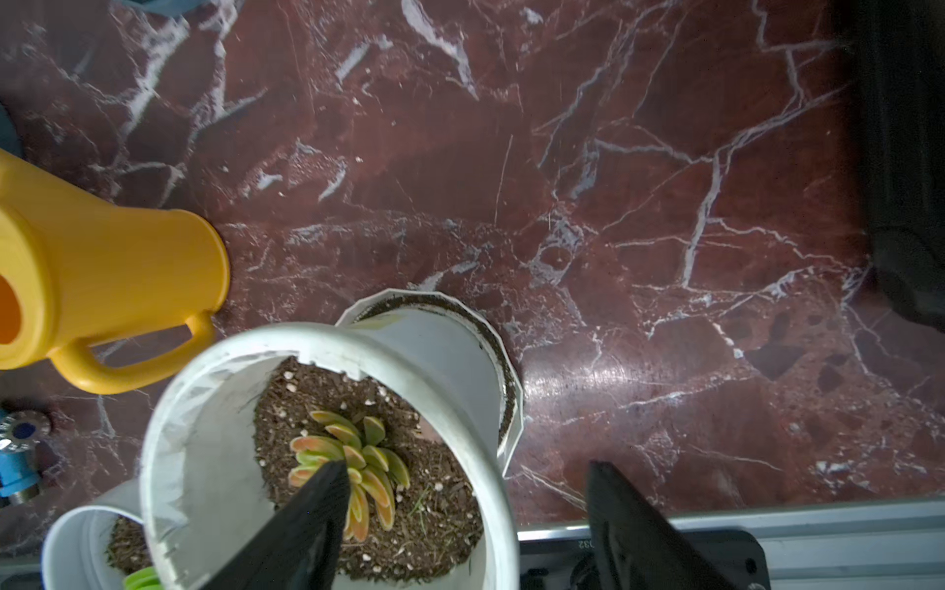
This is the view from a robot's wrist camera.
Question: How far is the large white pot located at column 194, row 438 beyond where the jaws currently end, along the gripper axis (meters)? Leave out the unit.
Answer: 0.047

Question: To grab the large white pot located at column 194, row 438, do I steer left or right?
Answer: left

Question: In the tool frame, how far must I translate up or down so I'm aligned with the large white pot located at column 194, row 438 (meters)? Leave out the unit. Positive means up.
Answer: -0.040

